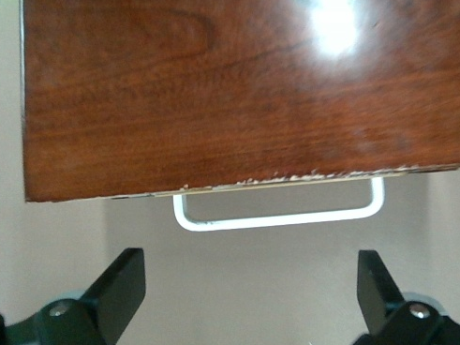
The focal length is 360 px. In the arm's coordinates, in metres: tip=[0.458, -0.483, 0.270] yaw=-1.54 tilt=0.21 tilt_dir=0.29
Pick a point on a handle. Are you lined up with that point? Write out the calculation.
Handle: at (378, 188)
Going straight down, the gripper lands at: (279, 209)
Gap right in the picture ~ 0.086 m
Gap up in the picture ~ 0.029 m
Picture right, in the arm's axes = (cos(yaw), sin(yaw)) = (cos(-1.54), sin(-1.54)) = (0.031, -1.000)
Picture up, in the arm's axes = (-sin(yaw), cos(yaw)) = (1.000, 0.031)
Move = gap right * picture right + gap up * picture up = 0.086 * (0.031, -1.000) + 0.029 * (1.000, 0.031) = (0.032, -0.085) m
Goal = tip + move = (0.458, -0.483) + (0.032, -0.085) = (0.490, -0.568) m
Distance to move = sqrt(0.032**2 + (-0.085)**2) = 0.091 m
Lined up (within 0.02 m)? 0.091 >= 0.02, so no
